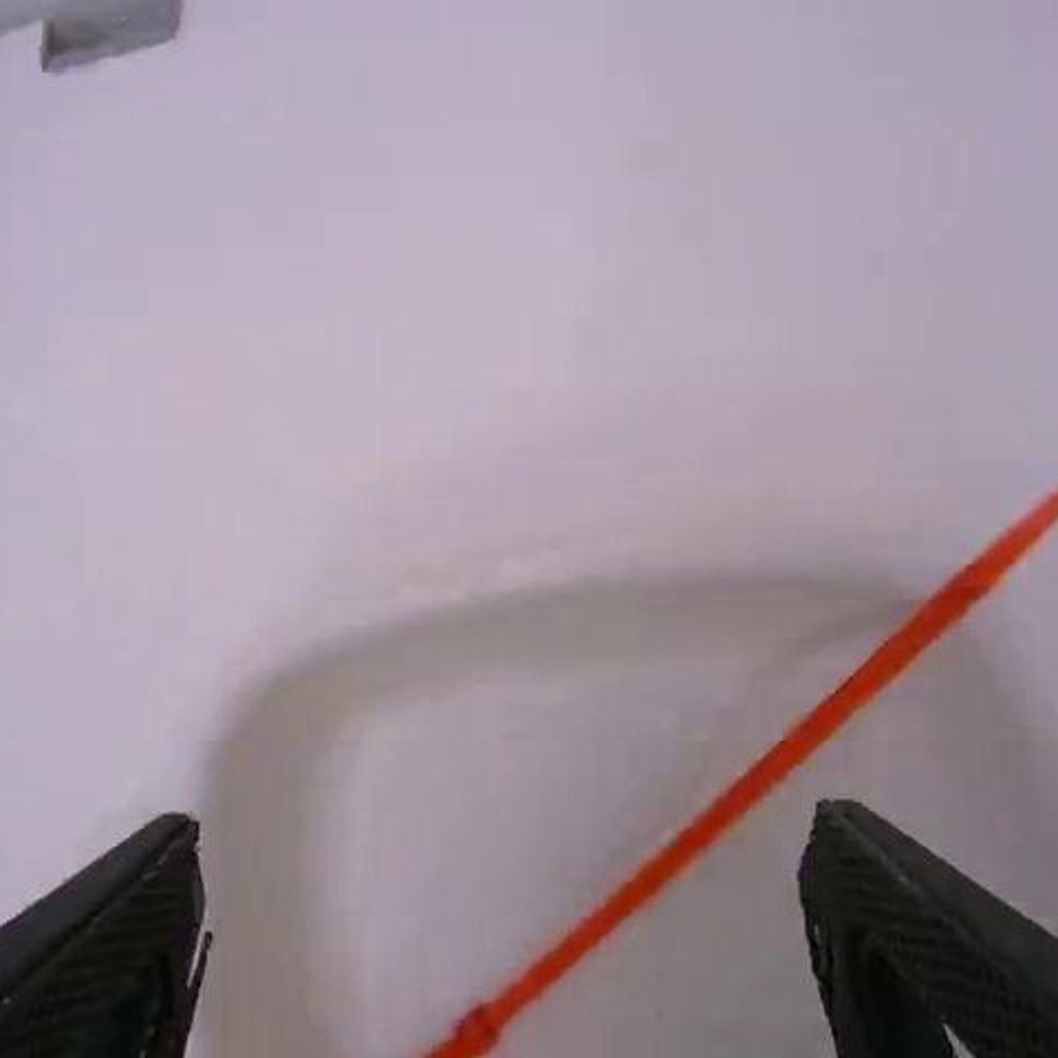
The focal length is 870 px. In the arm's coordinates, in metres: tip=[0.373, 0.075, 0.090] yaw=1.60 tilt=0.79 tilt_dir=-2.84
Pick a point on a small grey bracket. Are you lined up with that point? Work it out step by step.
Small grey bracket: at (104, 34)
Where the gripper would land if lowered vertically: (648, 829)
Error right in the image ≈ -0.204 m
Error up in the image ≈ 0.309 m
Image right, in the arm's axes = (cos(yaw), sin(yaw)) = (cos(1.60), sin(1.60)) = (-0.029, 1.000)
Image up, in the arm's axes = (-sin(yaw), cos(yaw)) = (-1.000, -0.029)
Move = error right * image right + error up * image up = -0.204 * (-0.029, 1.000) + 0.309 * (-1.000, -0.029) = (-0.303, -0.213) m
Goal = tip + move = (0.373, 0.075) + (-0.303, -0.213) = (0.070, -0.138) m
Length of the move = sqrt((-0.303)^2 + (-0.213)^2) = 0.370 m
Lined up (within 0.02 m)? 0.370 >= 0.02, so no
